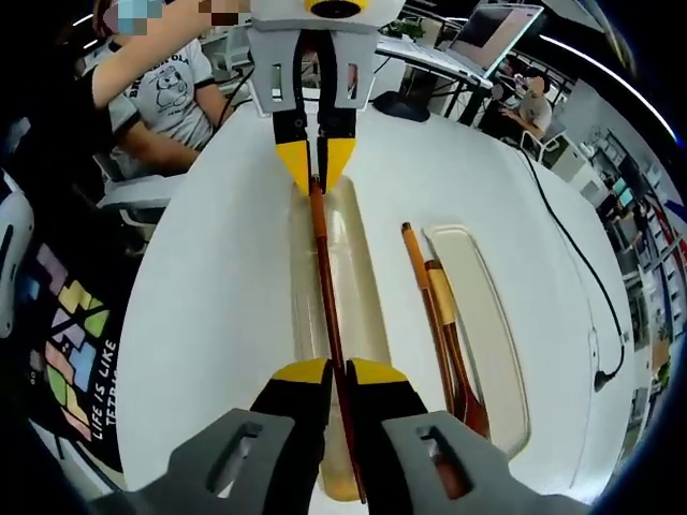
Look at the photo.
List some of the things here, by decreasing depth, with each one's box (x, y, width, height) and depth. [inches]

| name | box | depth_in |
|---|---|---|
| beige rectangular tray | [425, 225, 105, 233] | 5.9 |
| beige rectangular tray | [289, 177, 102, 324] | 5.9 |

